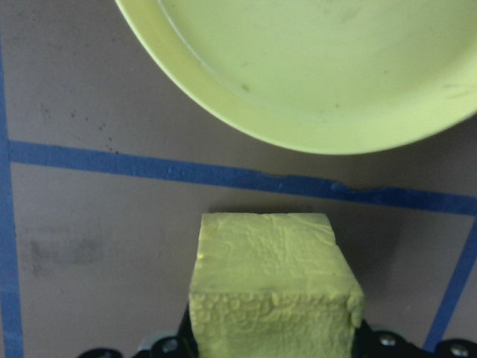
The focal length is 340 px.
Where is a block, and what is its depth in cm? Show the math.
Position in the image: (272, 287)
Edge pixels: (190, 285), (359, 285)
Size in the image = 359 - 190 = 169 px
Physical size ≈ 5.9 cm
Distance from the camera = focal length · physical size / size in the image = 340 · 5.9 / 169 = 11.9 cm
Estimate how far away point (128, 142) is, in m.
0.15
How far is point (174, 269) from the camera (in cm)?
17.8
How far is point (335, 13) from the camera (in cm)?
13.8
